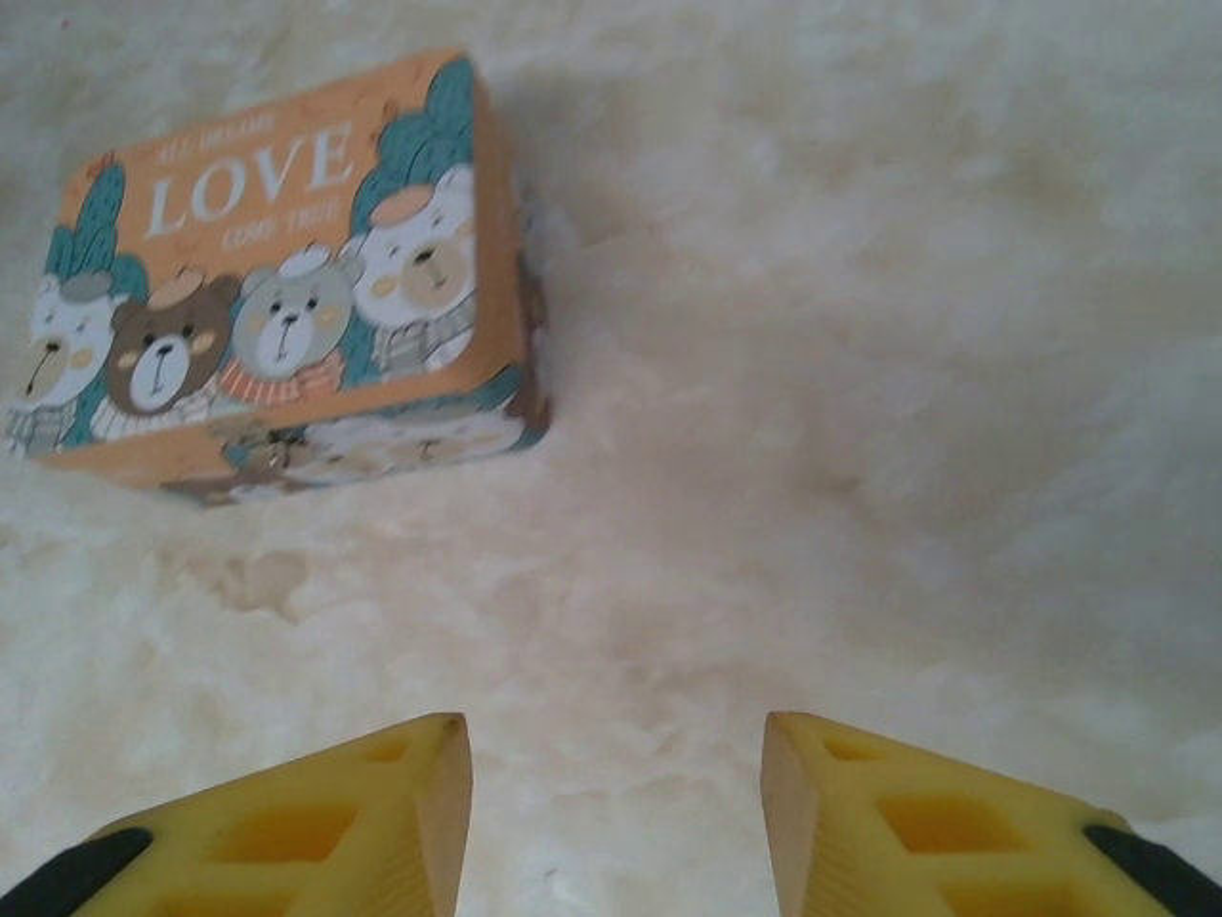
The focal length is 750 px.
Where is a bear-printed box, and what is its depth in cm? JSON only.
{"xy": [291, 300], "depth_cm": 23.8}
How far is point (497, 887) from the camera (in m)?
0.232
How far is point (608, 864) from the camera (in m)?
0.226
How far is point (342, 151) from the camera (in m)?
0.255
